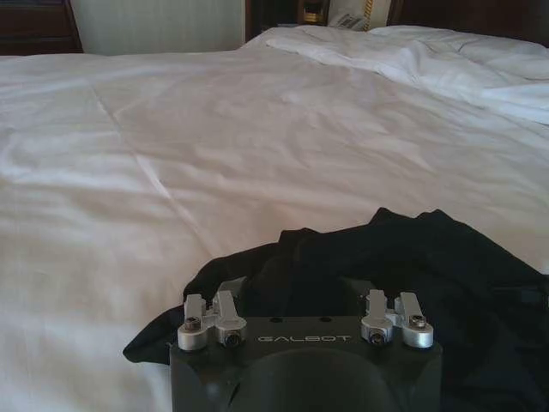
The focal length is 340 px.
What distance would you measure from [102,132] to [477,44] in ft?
4.939

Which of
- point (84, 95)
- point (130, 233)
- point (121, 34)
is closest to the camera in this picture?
point (130, 233)

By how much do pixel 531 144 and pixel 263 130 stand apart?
531 mm

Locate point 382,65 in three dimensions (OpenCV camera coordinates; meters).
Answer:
(0.333, -0.455, 1.050)

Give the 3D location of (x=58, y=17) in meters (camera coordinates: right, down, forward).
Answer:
(-1.369, -1.223, 2.118)

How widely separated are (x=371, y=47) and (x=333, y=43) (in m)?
0.191

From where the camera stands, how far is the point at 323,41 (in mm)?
1316

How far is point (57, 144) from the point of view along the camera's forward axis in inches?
21.41

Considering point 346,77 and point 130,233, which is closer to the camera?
point 130,233

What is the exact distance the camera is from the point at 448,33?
5.276ft

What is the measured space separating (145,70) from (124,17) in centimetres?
230.5

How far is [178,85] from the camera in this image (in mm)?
819

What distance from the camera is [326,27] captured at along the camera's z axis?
5.306 feet

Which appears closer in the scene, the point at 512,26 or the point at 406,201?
the point at 406,201

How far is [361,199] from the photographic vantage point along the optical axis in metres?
0.455

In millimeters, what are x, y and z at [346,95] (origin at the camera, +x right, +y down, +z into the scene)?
(171, -280, 817)

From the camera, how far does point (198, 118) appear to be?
0.661 meters

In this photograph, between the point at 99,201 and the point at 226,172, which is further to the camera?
the point at 226,172

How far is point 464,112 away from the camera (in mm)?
804

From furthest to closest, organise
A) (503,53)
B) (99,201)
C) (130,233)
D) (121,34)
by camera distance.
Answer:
1. (121,34)
2. (503,53)
3. (99,201)
4. (130,233)

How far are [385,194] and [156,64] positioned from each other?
83.2 cm

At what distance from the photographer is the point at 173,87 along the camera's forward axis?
31.64 inches

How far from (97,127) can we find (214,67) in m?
0.532
